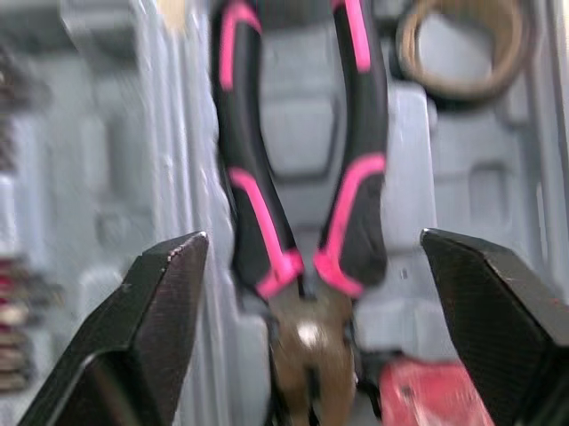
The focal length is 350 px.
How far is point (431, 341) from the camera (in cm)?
11.0
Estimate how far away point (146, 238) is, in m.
0.119
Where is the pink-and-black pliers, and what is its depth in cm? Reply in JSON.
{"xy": [313, 358], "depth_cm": 10.8}
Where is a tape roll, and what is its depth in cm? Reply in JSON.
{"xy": [502, 17], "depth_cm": 11.3}
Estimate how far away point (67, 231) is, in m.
0.124
